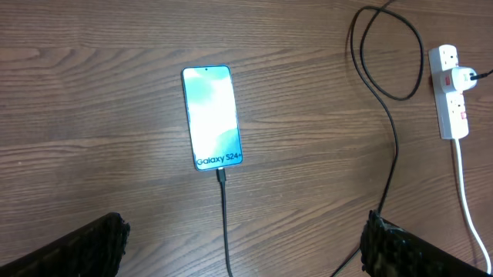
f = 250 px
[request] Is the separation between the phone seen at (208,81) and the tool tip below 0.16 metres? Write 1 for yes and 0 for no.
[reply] 0
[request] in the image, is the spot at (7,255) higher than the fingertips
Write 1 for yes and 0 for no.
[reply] 0
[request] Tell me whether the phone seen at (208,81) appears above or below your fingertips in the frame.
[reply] above
